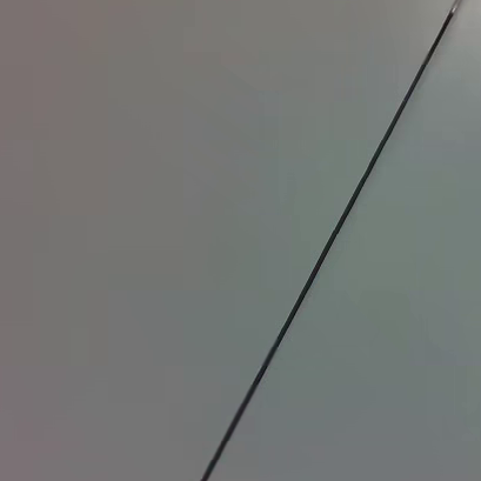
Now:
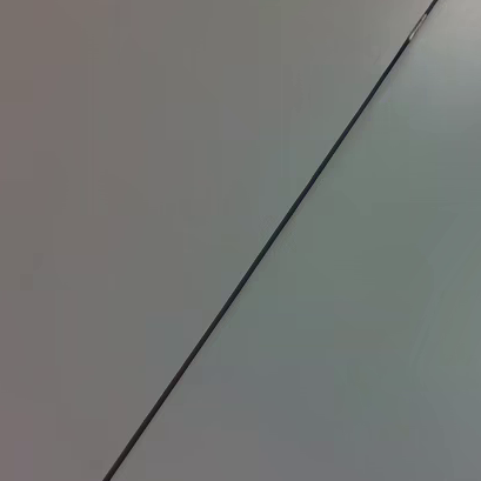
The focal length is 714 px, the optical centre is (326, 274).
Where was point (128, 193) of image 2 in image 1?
[194, 200]
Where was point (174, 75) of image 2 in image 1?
[223, 81]
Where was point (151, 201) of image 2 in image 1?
[216, 206]
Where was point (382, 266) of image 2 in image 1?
[450, 240]
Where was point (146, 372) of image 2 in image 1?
[232, 369]
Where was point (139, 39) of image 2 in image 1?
[186, 51]
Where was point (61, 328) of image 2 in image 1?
[148, 337]
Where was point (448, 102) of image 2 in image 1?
out of view
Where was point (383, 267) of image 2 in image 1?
[451, 241]
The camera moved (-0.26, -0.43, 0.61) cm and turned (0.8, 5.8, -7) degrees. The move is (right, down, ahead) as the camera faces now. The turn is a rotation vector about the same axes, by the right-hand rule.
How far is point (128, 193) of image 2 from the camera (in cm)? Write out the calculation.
Match in image 1: (194, 200)
Lens distortion: small
Without the rotation = (194, 200) rotated by (-0.8, -5.8, 7) degrees = (128, 188)
Disparity in y = 188 - 193 = -5 px, too small to triangulate
Depth ≈ 56.5 cm
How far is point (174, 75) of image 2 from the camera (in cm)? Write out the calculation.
Match in image 1: (223, 81)
Lens distortion: small
Without the rotation = (223, 81) rotated by (-0.8, -5.8, 7) degrees = (173, 73)
Disparity in y = 73 - 75 = -2 px, too small to triangulate
Depth ≈ 60.7 cm
